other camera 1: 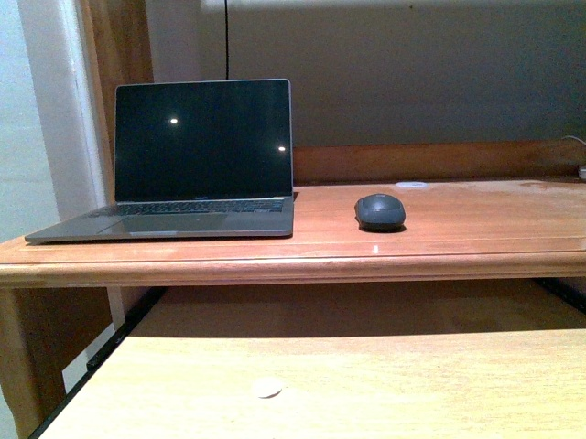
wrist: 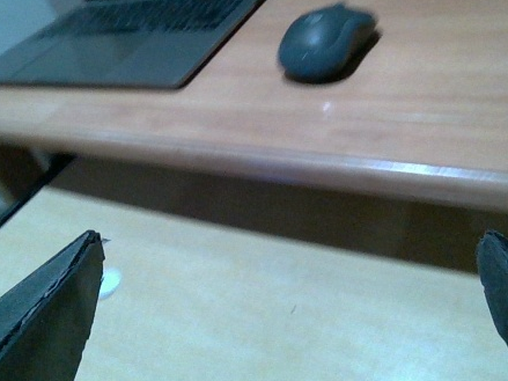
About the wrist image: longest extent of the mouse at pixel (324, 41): 0.07 m
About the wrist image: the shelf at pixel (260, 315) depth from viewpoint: 0.28 m
